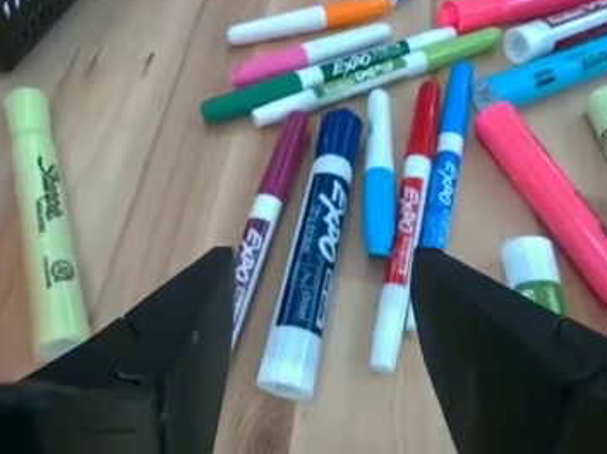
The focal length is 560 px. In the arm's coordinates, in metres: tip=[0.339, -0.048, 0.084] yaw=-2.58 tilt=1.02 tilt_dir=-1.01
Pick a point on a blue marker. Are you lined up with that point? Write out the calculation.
Blue marker: at (294, 345)
Where the gripper would land if lowered straight down: (308, 405)
Gap right in the picture ~ -0.005 m
Gap up in the picture ~ 0.015 m
Picture right, in the arm's axes = (cos(yaw), sin(yaw)) = (cos(-2.58), sin(-2.58)) = (-0.846, -0.533)
Picture up, in the arm's axes = (-sin(yaw), cos(yaw)) = (0.533, -0.846)
Move = gap right * picture right + gap up * picture up = -0.005 * (-0.846, -0.533) + 0.015 * (0.533, -0.846) = (0.012, -0.010) m
Goal = tip + move = (0.339, -0.048) + (0.012, -0.010) = (0.351, -0.058) m
Length of the move = sqrt(0.012**2 + (-0.010)**2) = 0.016 m
Lined up (within 0.02 m)? 0.016 < 0.02, so yes
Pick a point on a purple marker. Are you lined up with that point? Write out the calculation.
Purple marker: at (275, 191)
Where the gripper would land if lowered straight down: (308, 405)
Gap right in the picture ~ -0.012 m
Gap up in the picture ~ 0.079 m
Picture right, in the arm's axes = (cos(yaw), sin(yaw)) = (cos(-2.58), sin(-2.58)) = (-0.846, -0.533)
Picture up, in the arm's axes = (-sin(yaw), cos(yaw)) = (0.533, -0.846)
Move = gap right * picture right + gap up * picture up = -0.012 * (-0.846, -0.533) + 0.079 * (0.533, -0.846) = (0.052, -0.060) m
Goal = tip + move = (0.339, -0.048) + (0.052, -0.060) = (0.391, -0.108) m
Length of the move = sqrt(0.052**2 + (-0.060)**2) = 0.079 m
Lined up (within 0.02 m)? 0.079 >= 0.02, so no
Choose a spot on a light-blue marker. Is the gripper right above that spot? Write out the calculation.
Light-blue marker: at (559, 71)
Where the gripper would land if lowered straight down: (308, 405)
Gap right in the picture ~ 0.120 m
Gap up in the picture ~ 0.144 m
Picture right, in the arm's axes = (cos(yaw), sin(yaw)) = (cos(-2.58), sin(-2.58)) = (-0.846, -0.533)
Picture up, in the arm's axes = (-sin(yaw), cos(yaw)) = (0.533, -0.846)
Move = gap right * picture right + gap up * picture up = 0.120 * (-0.846, -0.533) + 0.144 * (0.533, -0.846) = (-0.025, -0.186) m
Goal = tip + move = (0.339, -0.048) + (-0.025, -0.186) = (0.314, -0.234) m
Length of the move = sqrt((-0.025)**2 + (-0.186)**2) = 0.188 m
Lined up (within 0.02 m)? 0.188 >= 0.02, so no
